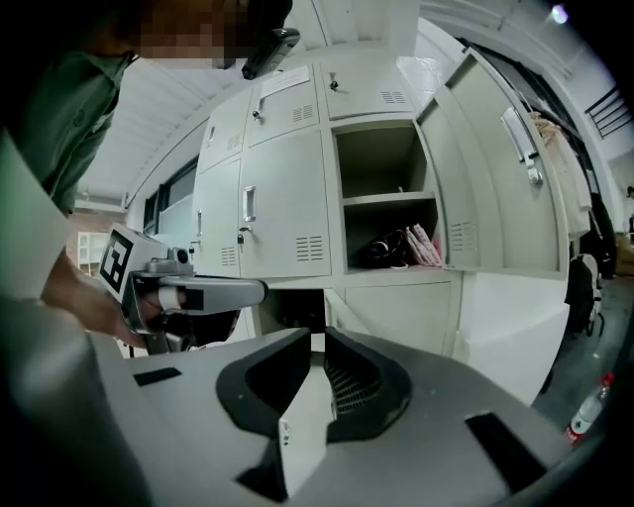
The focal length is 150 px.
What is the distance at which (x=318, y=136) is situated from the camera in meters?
0.359

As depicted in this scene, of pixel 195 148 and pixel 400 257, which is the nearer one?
pixel 400 257

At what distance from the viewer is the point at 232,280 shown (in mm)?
135

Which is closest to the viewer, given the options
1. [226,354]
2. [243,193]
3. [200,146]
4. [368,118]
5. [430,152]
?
[226,354]

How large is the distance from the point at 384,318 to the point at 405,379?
323 millimetres

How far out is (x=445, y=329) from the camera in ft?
0.917

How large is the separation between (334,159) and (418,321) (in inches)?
17.94

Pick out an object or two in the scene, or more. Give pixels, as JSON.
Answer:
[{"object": "bottle", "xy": [584, 411]}]

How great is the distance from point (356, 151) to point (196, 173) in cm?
68.3

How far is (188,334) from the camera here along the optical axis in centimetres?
13.0

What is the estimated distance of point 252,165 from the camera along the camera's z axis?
418mm

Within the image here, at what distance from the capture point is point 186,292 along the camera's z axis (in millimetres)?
108

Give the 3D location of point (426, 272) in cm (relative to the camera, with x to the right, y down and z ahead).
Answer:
(25.2, 4.3, 30.1)

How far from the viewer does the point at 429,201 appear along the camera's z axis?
36.4 cm

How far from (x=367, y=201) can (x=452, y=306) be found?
0.347 metres

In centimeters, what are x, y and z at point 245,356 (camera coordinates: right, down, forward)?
(-3.4, 4.9, 5.8)

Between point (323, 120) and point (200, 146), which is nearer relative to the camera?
point (323, 120)

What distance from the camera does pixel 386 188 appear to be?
65.8cm
